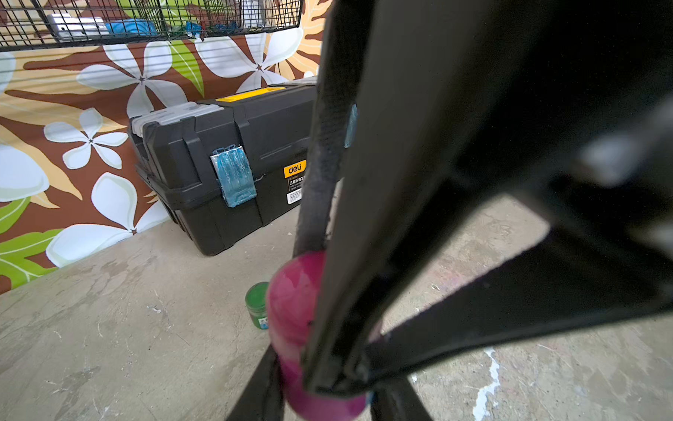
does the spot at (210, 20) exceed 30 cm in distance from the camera Yes.
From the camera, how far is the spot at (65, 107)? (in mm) The camera is 373 mm from the spot at (65, 107).
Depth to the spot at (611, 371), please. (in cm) I'd say 21 cm.
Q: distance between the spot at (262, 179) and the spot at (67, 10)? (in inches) Estimated: 14 in.
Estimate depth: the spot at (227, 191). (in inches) It's roughly 13 in from the lens.
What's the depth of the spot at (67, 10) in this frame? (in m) Estimated at 0.34 m.
